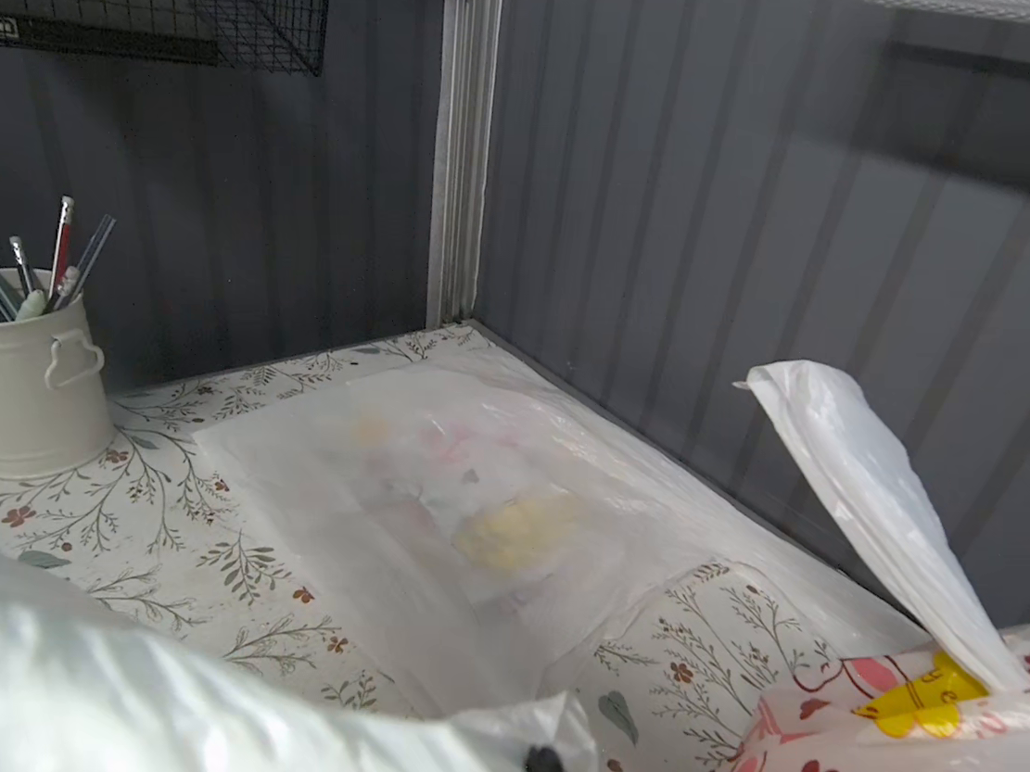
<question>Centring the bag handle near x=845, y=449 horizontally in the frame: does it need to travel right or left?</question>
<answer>Left.</answer>
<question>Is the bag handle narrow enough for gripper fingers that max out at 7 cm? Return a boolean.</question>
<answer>True</answer>
